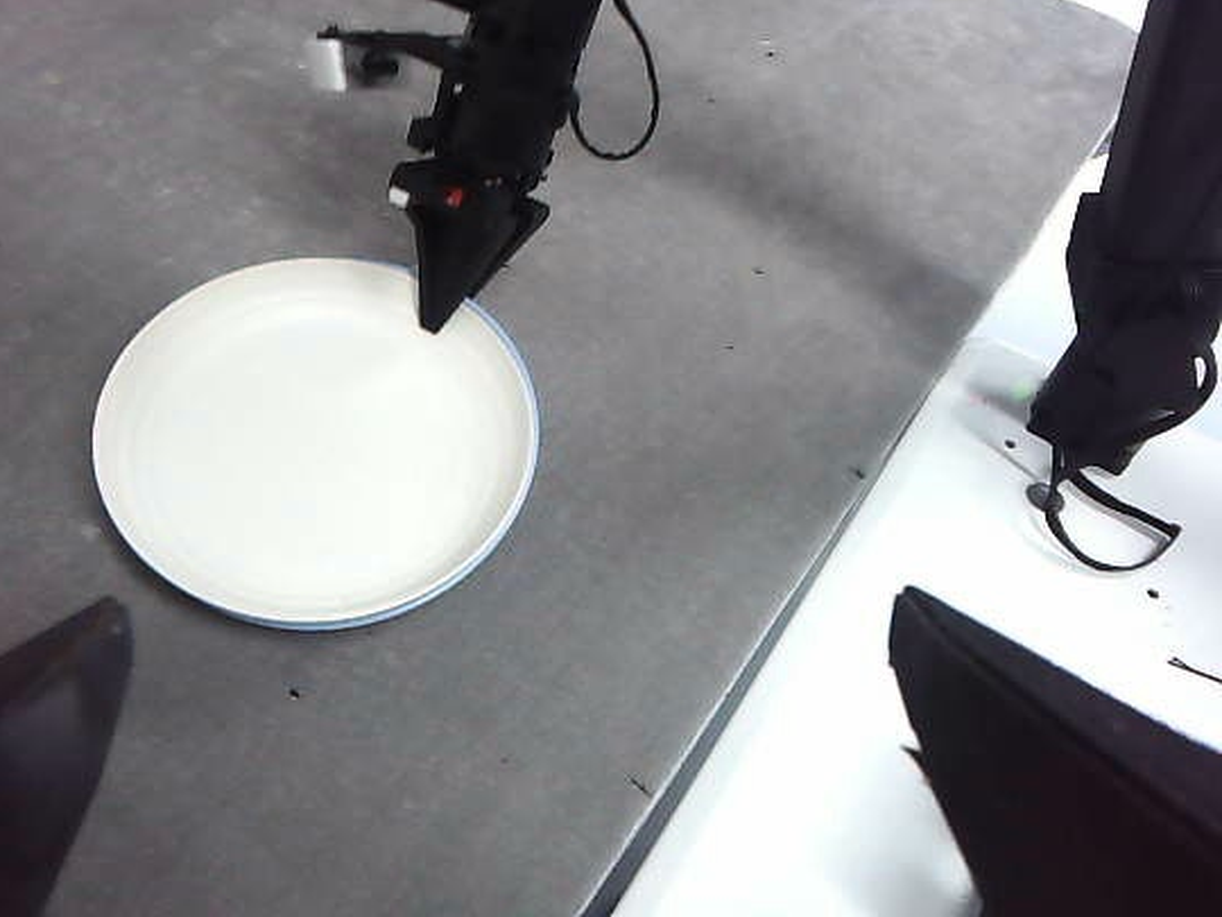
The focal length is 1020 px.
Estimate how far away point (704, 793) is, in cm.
45.3
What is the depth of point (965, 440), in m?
0.590
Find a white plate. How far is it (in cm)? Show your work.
Location: (313, 458)
Opposite edges: (93, 444), (537, 444)
Size in the image = 537 - 93 = 444 px
Actual size ~ 22.6 cm
Distance = focal length * actual size / size in the image = 1020 * 22.6 / 444 = 51.9 cm
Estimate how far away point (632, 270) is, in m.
0.663
